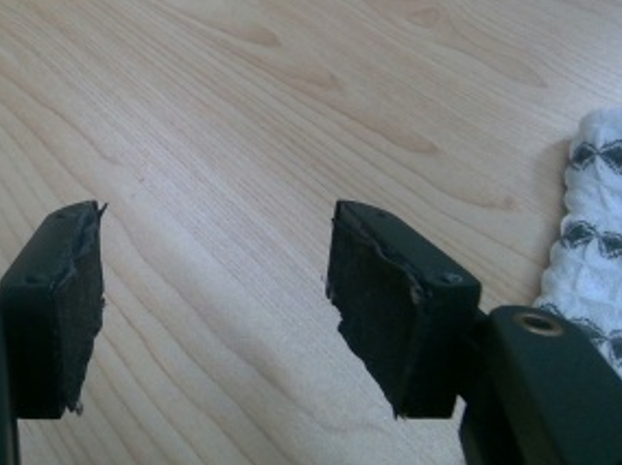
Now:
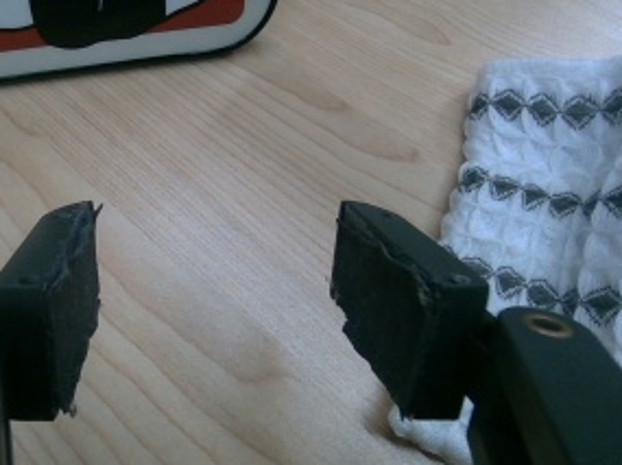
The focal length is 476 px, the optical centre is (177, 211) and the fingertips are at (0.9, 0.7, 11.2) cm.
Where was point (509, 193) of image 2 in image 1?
[621, 251]
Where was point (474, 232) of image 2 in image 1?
[582, 292]
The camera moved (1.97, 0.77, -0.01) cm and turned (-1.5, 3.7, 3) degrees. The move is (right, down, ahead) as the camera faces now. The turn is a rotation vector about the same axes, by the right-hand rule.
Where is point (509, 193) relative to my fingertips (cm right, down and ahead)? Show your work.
In image 1: (621, 251)
Lens distortion: small
Corrected for the turn = (621, 251) rotated by (1.5, -3.7, -3) degrees = (567, 215)
Shift in x = 567 - 509 = 58 px
Pixels from centre = 567 - 177 = 390 px
Depth = (focal length * move right - pixels from centre * move ahead) / shift = (476 * 1.97 - 390 * (-0.01)) / 58 = (937.72 - (-3.9)) / 58 = 941.62 / 58 = 16.2 cm
Right of the camera = (x - centre x) * depth / focal length = (509 - 177) * 16.2 / 476 = 11.3 cm
Down from the camera = (y - centre y) * depth / focal length = (193 - 211) * 16.2 / 476 = -0.6 cm
From the fingertips = (right, down, depth) - fingertips = (11.3, -0.6, 16.2) - (0.9, 0.7, 11.2) = (10.4, -1.3, 5.0) cm
Between the fingers? no
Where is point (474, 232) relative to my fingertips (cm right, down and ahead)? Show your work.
In image 1: (582, 292)
Lens distortion: small
Corrected for the turn = (582, 292) rotated by (1.5, -3.7, -3) degrees = (534, 256)
Shift in x = 534 - 474 = 60 px
Pixels from centre = 534 - 177 = 357 px
Depth = (focal length * move right - pixels from centre * move ahead) / shift = (476 * 1.97 - 357 * (-0.01)) / 60 = (937.72 - (-3.57)) / 60 = 941.29 / 60 = 15.7 cm
Right of the camera = (x - centre x) * depth / focal length = (474 - 177) * 15.7 / 476 = 9.8 cm
Down from the camera = (y - centre y) * depth / focal length = (232 - 211) * 15.7 / 476 = 0.7 cm
From the fingertips = (right, down, depth) - fingertips = (9.8, 0.7, 15.7) - (0.9, 0.7, 11.2) = (8.9, 0.0, 4.5) cm
Between the fingers? no
